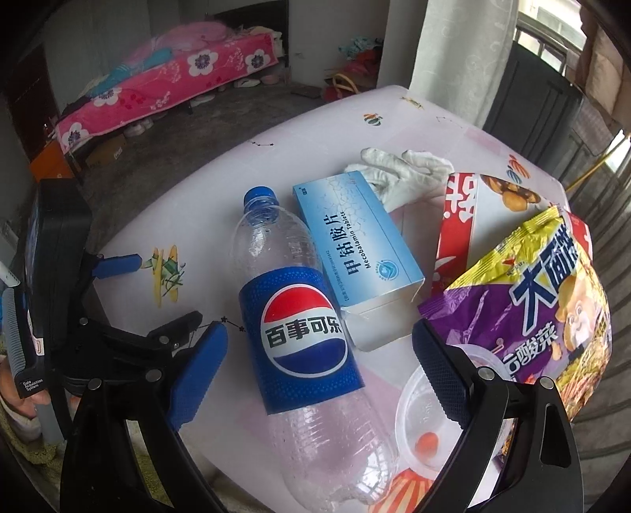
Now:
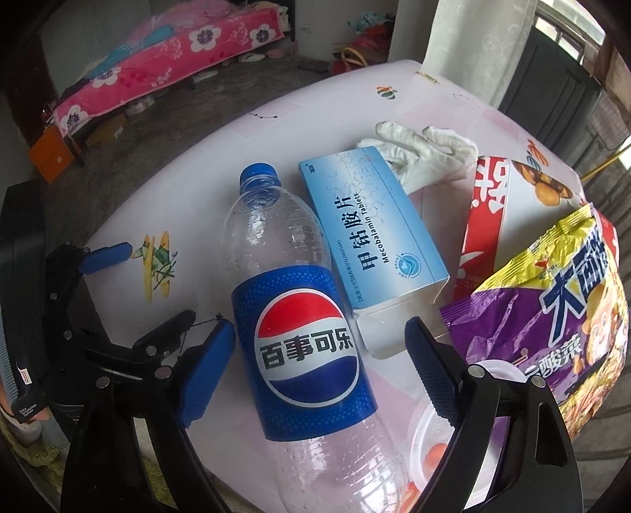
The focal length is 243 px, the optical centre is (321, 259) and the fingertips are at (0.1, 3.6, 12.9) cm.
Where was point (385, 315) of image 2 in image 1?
[369, 313]
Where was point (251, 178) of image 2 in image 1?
[253, 199]
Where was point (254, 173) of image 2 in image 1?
[256, 195]
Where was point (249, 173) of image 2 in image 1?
[252, 195]
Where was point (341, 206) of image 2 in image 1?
[330, 222]
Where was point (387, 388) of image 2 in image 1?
[378, 382]
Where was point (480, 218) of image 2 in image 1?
[452, 227]
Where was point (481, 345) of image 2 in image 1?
[458, 336]
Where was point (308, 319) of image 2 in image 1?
[305, 307]
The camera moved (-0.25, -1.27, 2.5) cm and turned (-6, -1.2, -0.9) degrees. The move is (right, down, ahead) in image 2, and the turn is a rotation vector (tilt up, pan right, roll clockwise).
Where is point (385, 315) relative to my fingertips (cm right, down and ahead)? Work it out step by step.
Same point in image 1: (369, 313)
Lens distortion: small
Without the rotation = (369, 313) rotated by (6, 1.2, 0.9) degrees = (373, 288)
Parallax in y = 288 − 315 = -27 px
Pixels from centre = 288 − 259 = 29 px
Depth = (focal length × move down − pixels from centre × move ahead) ÷ parallax = (243 × (-1.27) − 29 × 2.5) ÷ (-27) = (-308.61 − 72.5) ÷ (-27) = -381.11 ÷ (-27) = 14.1 cm
Right of the camera ≈ 3.8 cm
Down from the camera ≈ 3.4 cm
From the fingertips = (right, down, depth) − fingertips = (3.8, 3.4, 14.1) − (0.1, 3.6, 12.9) = (3.7, -0.2, 1.2) cm
Between the fingers? maybe
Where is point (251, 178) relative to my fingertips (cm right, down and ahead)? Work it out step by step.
Same point in image 1: (253, 199)
Lens distortion: small
Without the rotation = (253, 199) rotated by (6, 1.2, 0.9) degrees = (258, 171)
Parallax in x = 258 − 251 = 7 px, too small to triangulate
Estimated depth ≈ 15.0 cm
Right of the camera ≈ -4.7 cm
Down from the camera ≈ -5.4 cm
From the fingertips = (right, down, depth) − fingertips = (-4.7, -5.4, 15.0) − (0.1, 3.6, 12.9) = (-4.8, -9.0, 2.1) cm
Between the fingers? no
